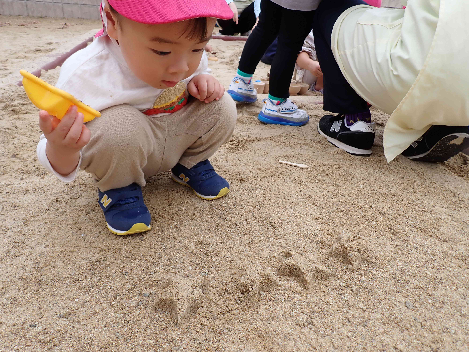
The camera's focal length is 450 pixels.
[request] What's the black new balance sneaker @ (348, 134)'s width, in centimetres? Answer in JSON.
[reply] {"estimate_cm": 7.8}
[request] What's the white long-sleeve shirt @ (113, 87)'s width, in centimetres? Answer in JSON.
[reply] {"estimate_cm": 31.1}
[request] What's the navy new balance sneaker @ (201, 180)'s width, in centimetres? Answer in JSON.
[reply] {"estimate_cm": 7.6}
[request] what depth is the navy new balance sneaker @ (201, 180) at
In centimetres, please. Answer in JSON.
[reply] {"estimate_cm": 96.6}
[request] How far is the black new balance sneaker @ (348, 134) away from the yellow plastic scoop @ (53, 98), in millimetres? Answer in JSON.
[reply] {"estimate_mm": 773}
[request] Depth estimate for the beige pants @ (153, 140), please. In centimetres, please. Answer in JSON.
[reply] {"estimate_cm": 86.2}
